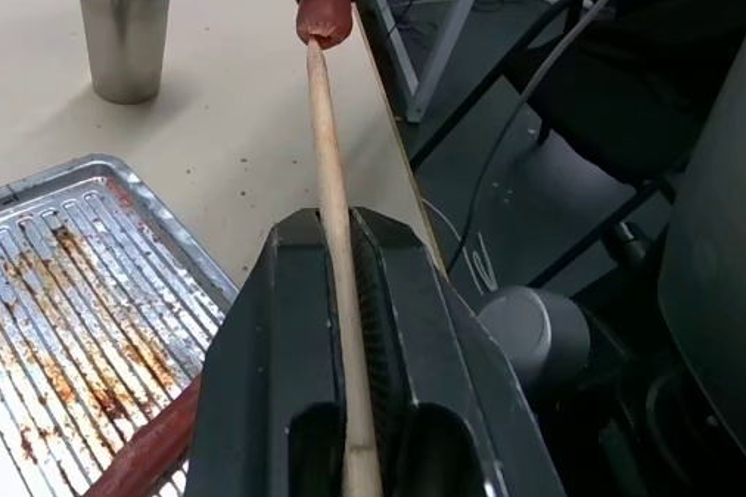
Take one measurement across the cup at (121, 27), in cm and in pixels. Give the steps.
Actual span ≈ 5.2 cm
Edge pixels: (83, 22), (166, 34)
Span in the image = √((166 − 83)² + (34 − 22)²) = 84 px
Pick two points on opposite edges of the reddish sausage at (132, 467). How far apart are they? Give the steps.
Actual span ≈ 1.9 cm
Edge pixels: (118, 455), (155, 488)
Span in the image = √((155 − 118)² + (488 − 455)²) = 50 px
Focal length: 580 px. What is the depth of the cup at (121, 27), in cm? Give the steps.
Depth = focal length × actual span / span in the image = 580 × 5.2 / 84 = 35.9 cm
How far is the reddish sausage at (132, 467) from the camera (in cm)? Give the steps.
Depth = focal length × actual span / span in the image = 580 × 1.9 / 50 = 22.0 cm
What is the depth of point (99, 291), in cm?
28.1
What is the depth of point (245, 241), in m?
0.33
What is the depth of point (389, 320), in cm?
6.7
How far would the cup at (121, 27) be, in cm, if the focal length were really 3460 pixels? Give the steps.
Depth = focal length × actual span / span in the image = 3460 × 5.2 / 84 = 214.2 cm
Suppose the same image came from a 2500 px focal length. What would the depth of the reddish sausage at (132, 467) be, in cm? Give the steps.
Depth = focal length × actual span / span in the image = 2500 × 1.9 / 50 = 95.0 cm
